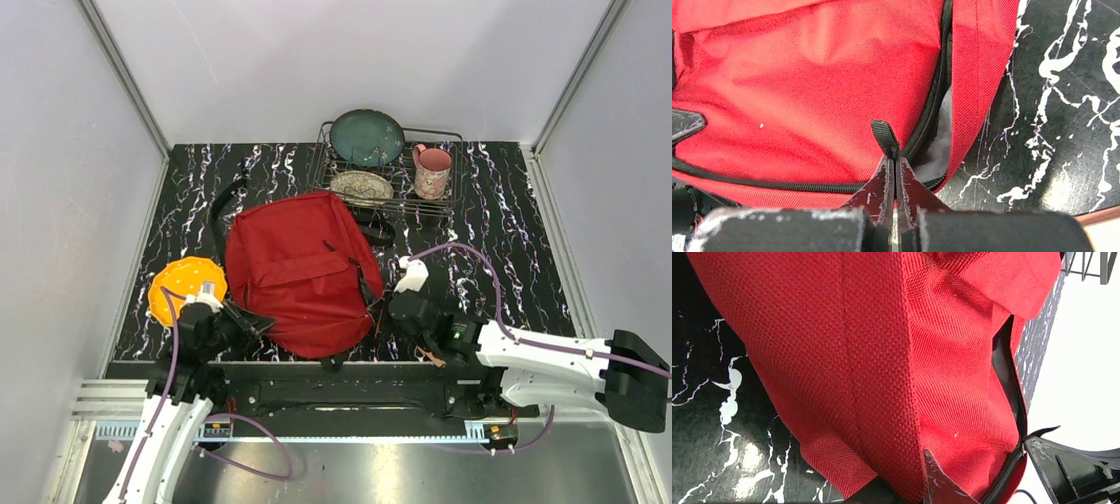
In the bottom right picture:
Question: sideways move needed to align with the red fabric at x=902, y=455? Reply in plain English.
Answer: Centering the tool tip on the red fabric at x=902, y=455 calls for a sideways translation of 0.3 centimeters to the left.

